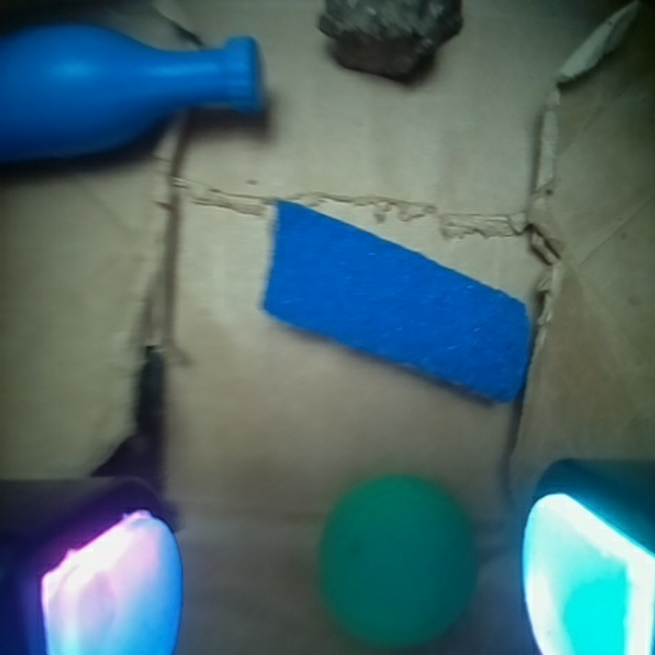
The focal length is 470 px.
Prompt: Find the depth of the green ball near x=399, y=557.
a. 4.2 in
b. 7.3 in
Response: a

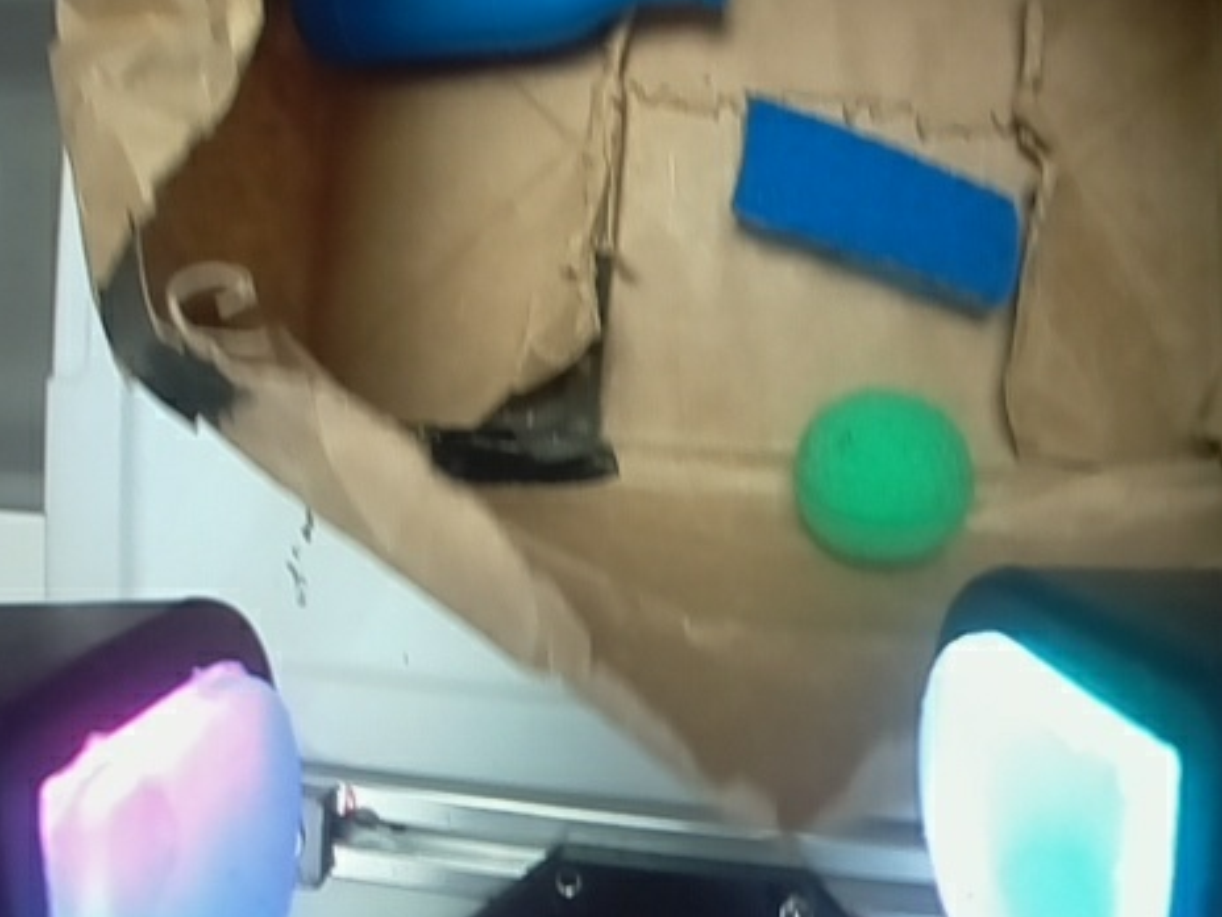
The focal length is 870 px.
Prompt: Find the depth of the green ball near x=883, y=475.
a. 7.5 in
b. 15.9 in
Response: a

